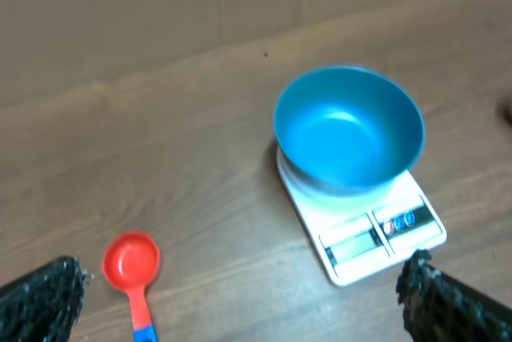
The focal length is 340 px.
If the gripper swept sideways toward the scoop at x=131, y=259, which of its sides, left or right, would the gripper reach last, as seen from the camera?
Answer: Left
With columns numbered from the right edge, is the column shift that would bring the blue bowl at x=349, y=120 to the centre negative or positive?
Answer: Positive
